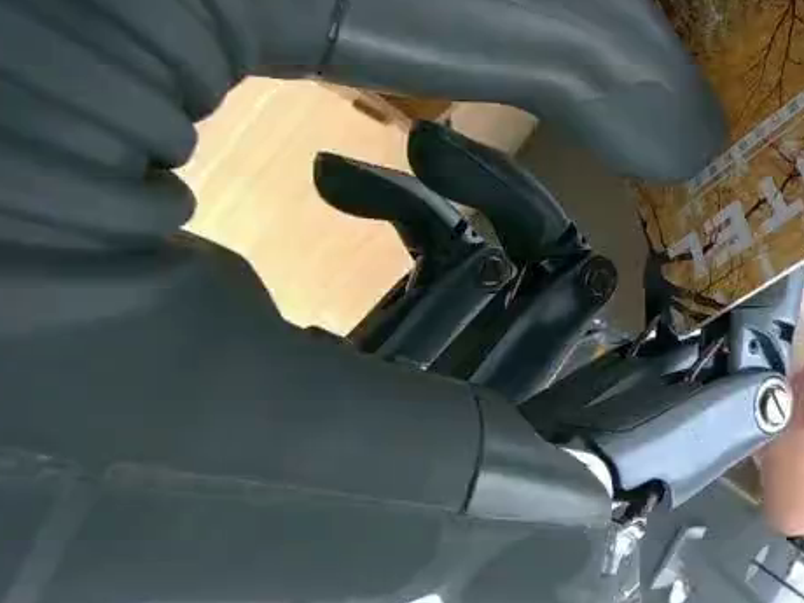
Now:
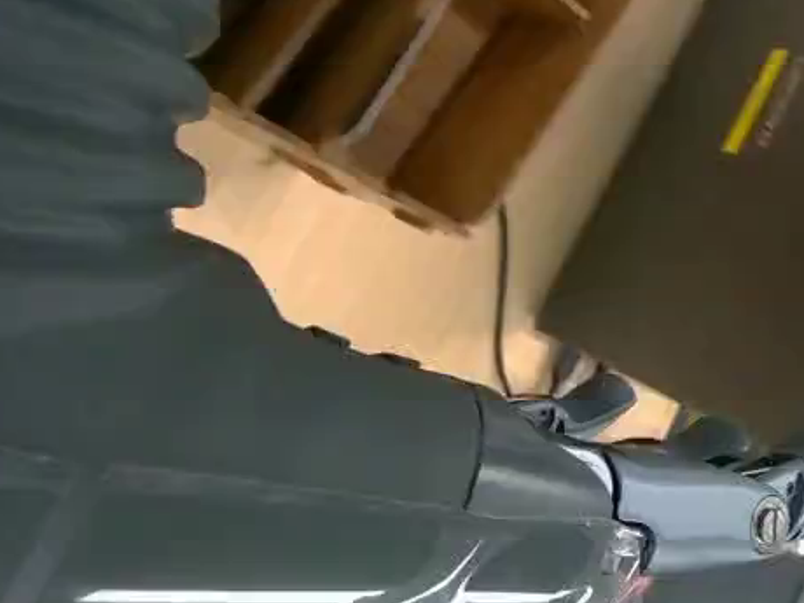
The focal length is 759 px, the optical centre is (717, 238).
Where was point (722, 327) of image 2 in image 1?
[634, 252]
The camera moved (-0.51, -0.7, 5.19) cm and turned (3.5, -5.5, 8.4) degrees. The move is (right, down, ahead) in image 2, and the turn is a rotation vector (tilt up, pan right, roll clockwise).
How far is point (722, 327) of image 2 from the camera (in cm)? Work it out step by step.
Same point in image 1: (634, 252)
Lens distortion: small
Without the rotation = (634, 252) rotated by (-3.5, 5.5, -8.4) degrees = (713, 305)
Shift in y = 305 - 327 = -22 px
Pixels from centre = 305 - 238 = 67 px
Depth = (focal length * move down - pixels from centre * move ahead) / shift = (759 * (-0.7) - 67 * 5.19) / (-22) = (-531.3 - 347.73) / (-22) = -879.03 / (-22) = 40.0 cm
